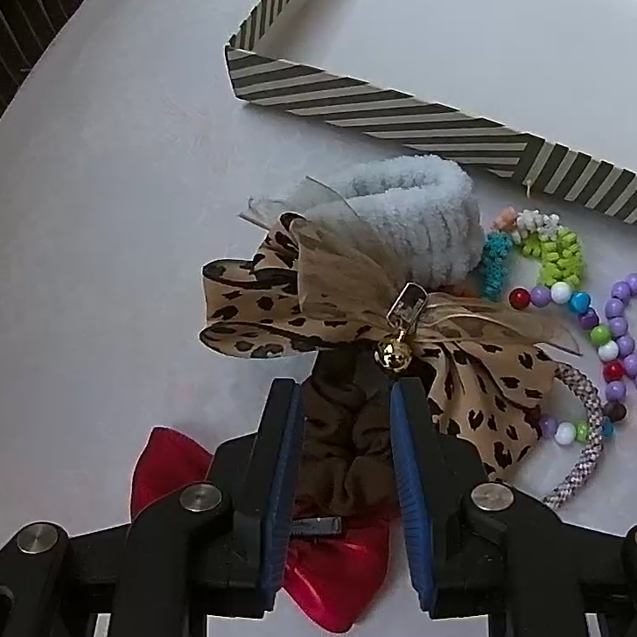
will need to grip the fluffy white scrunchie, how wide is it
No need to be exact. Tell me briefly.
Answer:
I'd say 0.06 metres.
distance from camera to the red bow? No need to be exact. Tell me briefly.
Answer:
Roughly 0.17 metres.
